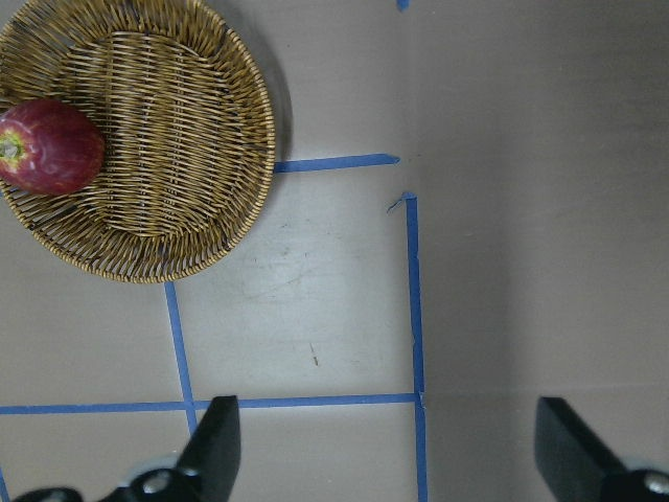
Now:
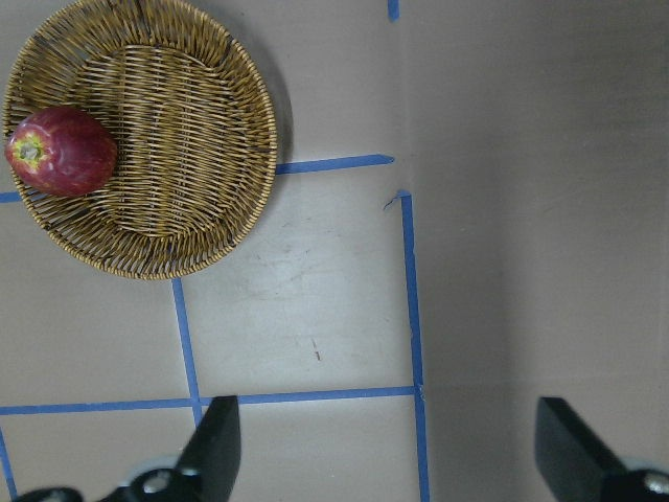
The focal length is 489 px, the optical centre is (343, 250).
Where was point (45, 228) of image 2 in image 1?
[29, 227]
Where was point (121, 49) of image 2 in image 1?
[108, 36]
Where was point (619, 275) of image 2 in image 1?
[631, 284]
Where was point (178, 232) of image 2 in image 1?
[170, 232]
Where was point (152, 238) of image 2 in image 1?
[142, 238]
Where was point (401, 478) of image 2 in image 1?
[400, 484]
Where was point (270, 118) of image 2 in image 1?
[268, 115]
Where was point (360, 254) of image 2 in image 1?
[361, 258]
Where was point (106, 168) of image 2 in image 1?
[92, 166]
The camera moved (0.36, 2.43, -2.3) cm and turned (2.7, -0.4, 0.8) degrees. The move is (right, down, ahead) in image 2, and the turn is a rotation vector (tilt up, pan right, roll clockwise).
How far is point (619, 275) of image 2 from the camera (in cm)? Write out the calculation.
Match in image 1: (631, 284)
Lens distortion: small
With the camera's turn undone = (631, 284) rotated by (-2.7, 0.4, -0.8) degrees = (637, 303)
Parallax in y = 303 - 275 = 28 px
Pixels from centre = 303 - 250 = 53 px
Depth = (focal length · move down - pixels from centre · move ahead) / parallax = (489 · 2.43 - 53 · (-2.3)) / 28 = (1188.27 - (-121.9)) / 28 = 1310.17 / 28 = 46.8 cm
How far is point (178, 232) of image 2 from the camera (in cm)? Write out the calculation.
Match in image 1: (170, 232)
Lens distortion: small
With the camera's turn undone = (170, 232) rotated by (-2.7, 0.4, -0.8) degrees = (174, 257)
Parallax in y = 257 - 232 = 25 px
Pixels from centre = 257 - 250 = 7 px
Depth = (focal length · move down - pixels from centre · move ahead) / parallax = (489 · 2.43 - 7 · (-2.3)) / 25 = (1188.27 - (-16.1)) / 25 = 1204.37 / 25 = 48.2 cm
